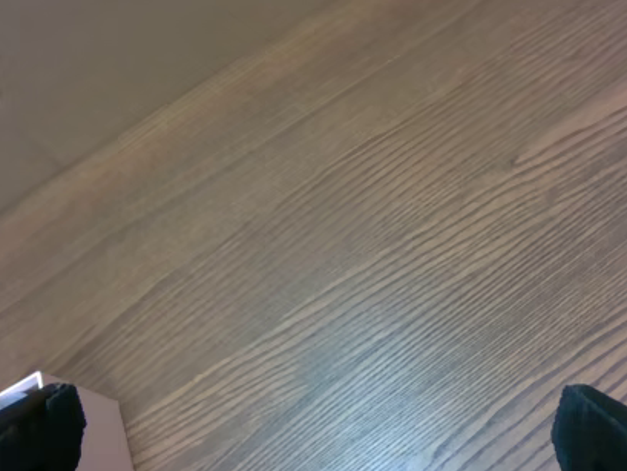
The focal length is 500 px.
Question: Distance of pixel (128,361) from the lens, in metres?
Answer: 0.486 metres.

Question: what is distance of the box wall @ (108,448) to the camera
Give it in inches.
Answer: 16.3 inches.

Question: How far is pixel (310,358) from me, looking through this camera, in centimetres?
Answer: 43.7 centimetres.

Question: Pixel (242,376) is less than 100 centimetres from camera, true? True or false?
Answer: True.

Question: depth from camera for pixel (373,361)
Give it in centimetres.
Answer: 42.1 centimetres.

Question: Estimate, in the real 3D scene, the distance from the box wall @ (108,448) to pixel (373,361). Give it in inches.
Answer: 9.2 inches.

